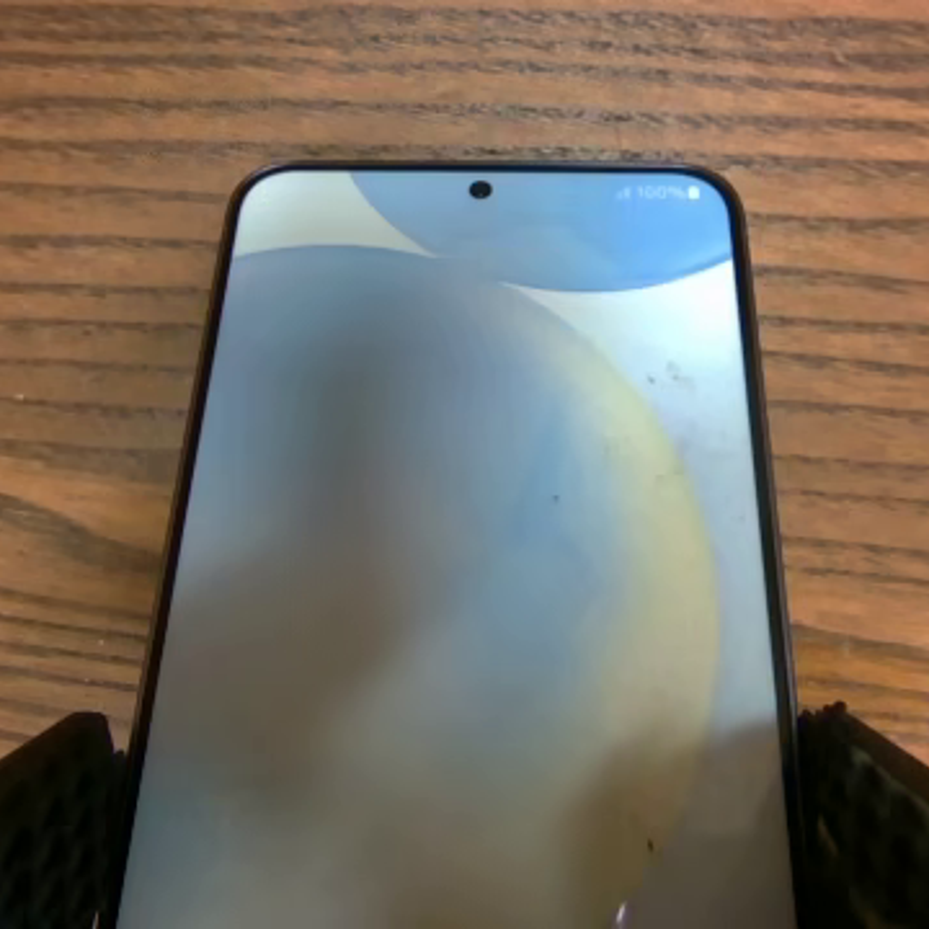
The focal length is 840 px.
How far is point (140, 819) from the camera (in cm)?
9.4
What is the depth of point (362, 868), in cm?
9.3
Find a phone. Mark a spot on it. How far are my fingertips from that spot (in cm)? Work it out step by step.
Where the fingertips would meet: at (430, 762), depth ≈ 9.5 cm
Phone: at (463, 734), depth ≈ 9.5 cm
Forward = object depth - fingertip depth = 9.5 - 9.5 = 0.0 cm
Right of the fingertips ≈ 0.4 cm
Down from the fingertips ≈ -0.3 cm
Straight-line distance = √(forward² + right² + down²) = √(0.0² + 0.4² + (-0.3)²) = 0.5 cm
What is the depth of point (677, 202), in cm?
11.7
